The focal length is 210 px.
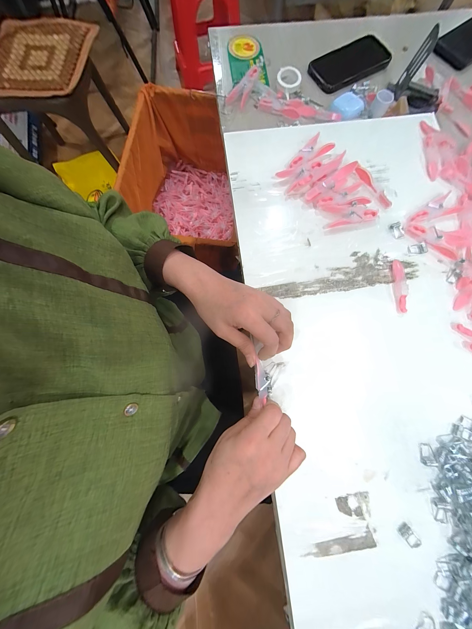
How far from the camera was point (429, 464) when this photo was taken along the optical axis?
0.816 ft

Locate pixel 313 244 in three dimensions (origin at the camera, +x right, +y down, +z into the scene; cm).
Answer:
(11.4, -10.3, 30.7)

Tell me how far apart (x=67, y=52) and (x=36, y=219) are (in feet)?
4.250

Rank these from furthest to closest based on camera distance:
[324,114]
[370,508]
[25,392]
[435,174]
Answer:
1. [324,114]
2. [435,174]
3. [370,508]
4. [25,392]

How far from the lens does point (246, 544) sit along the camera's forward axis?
868 millimetres

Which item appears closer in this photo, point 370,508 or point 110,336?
point 110,336

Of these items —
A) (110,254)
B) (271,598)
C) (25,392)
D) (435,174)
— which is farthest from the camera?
(271,598)

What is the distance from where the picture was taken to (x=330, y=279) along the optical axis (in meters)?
0.297

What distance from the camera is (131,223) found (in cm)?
27.1

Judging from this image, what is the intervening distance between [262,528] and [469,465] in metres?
0.963

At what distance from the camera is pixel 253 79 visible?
0.372 m

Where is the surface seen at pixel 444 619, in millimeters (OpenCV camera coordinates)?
(220, 323, 221)

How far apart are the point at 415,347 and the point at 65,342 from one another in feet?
1.282

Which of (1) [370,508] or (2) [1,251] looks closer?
(2) [1,251]

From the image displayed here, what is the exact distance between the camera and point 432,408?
0.872ft

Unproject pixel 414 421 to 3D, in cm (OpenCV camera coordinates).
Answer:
(22.5, 13.5, 26.3)

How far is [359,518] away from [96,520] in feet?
0.894

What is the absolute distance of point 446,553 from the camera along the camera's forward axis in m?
0.233

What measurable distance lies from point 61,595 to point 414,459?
347 millimetres

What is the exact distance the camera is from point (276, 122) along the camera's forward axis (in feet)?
1.230

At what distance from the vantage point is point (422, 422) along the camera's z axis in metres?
0.262

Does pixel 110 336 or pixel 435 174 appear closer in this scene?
pixel 110 336

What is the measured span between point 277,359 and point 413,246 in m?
0.261
